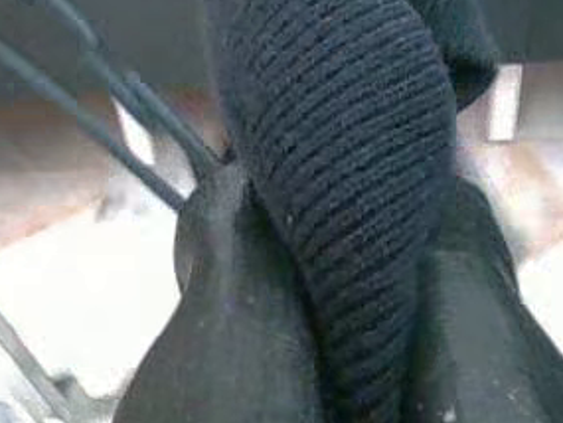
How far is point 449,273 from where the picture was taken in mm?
64

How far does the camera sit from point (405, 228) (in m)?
0.064

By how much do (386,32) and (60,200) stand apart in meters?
1.246

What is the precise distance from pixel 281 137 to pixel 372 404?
23mm

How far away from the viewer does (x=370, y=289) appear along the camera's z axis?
63 millimetres

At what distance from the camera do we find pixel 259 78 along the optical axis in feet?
0.223

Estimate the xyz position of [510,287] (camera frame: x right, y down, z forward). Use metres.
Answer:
(0.019, 0.006, 0.067)

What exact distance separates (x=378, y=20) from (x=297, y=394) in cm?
3.1

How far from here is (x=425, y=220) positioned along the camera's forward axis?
0.214 ft

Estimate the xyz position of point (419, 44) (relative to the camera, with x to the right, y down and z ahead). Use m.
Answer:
(0.012, -0.014, 0.065)

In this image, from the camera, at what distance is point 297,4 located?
0.223 feet

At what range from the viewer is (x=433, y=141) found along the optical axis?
6.5cm

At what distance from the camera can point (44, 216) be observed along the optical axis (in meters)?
1.234

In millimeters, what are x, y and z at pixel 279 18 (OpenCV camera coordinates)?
(0, -17, 68)

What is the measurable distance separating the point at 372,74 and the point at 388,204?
0.035 ft

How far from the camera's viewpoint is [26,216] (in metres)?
1.238

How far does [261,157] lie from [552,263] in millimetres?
1073
